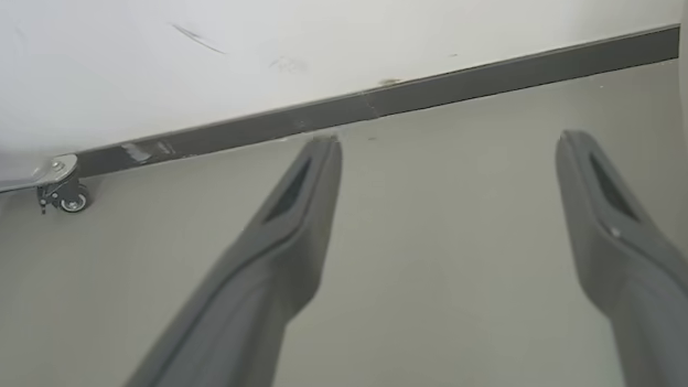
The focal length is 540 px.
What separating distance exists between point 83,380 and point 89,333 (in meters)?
0.06

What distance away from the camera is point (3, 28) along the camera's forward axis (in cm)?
68.0

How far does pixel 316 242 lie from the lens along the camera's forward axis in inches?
3.64

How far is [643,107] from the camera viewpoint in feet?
1.79

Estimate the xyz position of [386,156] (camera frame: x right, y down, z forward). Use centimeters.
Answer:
(5.2, -4.6, 66.1)

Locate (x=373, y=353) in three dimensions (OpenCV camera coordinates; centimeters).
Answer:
(2.8, 14.2, 51.1)

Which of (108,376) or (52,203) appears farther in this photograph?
(52,203)

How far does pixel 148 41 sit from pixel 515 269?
0.49 metres

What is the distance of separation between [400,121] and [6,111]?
0.55 m

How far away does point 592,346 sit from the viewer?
16.90 inches

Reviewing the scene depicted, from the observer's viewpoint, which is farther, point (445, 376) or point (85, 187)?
point (85, 187)

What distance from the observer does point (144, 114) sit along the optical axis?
0.77 meters

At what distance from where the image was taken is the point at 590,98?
58.3 cm

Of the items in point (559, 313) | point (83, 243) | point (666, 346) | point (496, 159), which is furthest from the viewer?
point (83, 243)

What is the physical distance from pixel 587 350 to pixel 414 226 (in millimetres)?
210

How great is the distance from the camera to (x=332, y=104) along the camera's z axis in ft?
2.31

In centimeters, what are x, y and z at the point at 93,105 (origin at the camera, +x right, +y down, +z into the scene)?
(-33.3, -12.0, 77.0)

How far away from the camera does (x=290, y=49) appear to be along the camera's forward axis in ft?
2.11

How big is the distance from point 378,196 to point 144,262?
30.3 cm

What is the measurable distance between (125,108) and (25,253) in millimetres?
254

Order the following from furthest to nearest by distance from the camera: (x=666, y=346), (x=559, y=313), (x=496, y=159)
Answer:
(x=496, y=159) > (x=559, y=313) > (x=666, y=346)

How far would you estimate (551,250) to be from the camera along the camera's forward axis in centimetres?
49.4

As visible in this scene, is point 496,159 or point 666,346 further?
point 496,159
